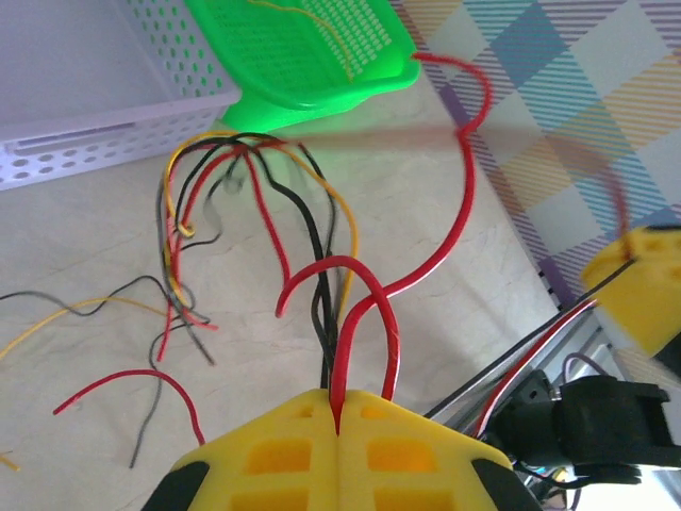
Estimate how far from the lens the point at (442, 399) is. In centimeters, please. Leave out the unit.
42.7
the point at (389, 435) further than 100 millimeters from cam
No.
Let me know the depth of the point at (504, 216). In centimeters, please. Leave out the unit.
63.4
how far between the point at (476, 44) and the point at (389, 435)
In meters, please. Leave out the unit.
0.757
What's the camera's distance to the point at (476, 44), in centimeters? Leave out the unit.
68.5
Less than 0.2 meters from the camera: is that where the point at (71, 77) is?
No.
